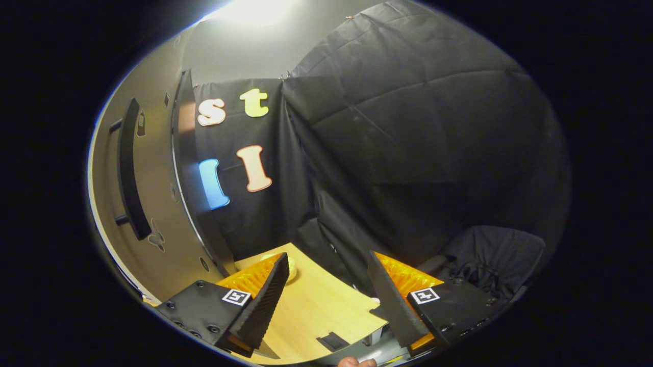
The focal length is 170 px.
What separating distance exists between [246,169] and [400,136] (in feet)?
2.86

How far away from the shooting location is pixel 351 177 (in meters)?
0.80

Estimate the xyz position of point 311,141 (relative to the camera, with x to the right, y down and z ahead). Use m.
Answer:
(-0.096, -0.318, 0.953)

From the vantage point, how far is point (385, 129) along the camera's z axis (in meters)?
0.53

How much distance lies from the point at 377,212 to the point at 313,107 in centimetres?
71.5

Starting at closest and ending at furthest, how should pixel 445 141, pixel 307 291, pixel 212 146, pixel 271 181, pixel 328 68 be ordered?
pixel 445 141 < pixel 307 291 < pixel 328 68 < pixel 212 146 < pixel 271 181

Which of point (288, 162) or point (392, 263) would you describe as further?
point (288, 162)

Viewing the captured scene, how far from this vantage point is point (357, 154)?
0.69 metres

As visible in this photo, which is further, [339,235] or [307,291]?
[339,235]

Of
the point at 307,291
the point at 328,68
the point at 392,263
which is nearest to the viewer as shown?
the point at 392,263

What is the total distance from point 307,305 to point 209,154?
39.06 inches

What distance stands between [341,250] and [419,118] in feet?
3.28

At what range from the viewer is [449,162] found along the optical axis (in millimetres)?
401

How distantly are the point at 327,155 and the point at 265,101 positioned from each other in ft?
2.31

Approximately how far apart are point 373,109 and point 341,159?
1.085ft

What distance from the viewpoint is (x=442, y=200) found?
1.552 feet

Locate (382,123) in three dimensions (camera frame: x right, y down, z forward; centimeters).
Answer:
(20.0, -26.4, 53.0)

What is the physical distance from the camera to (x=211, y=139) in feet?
2.53

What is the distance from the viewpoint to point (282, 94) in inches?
41.47

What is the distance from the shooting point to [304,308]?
0.42 metres

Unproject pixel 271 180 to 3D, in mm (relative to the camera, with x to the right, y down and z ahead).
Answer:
(-369, -56, 1039)

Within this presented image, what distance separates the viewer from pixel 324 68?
62.7 cm

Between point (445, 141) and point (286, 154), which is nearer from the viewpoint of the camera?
point (445, 141)
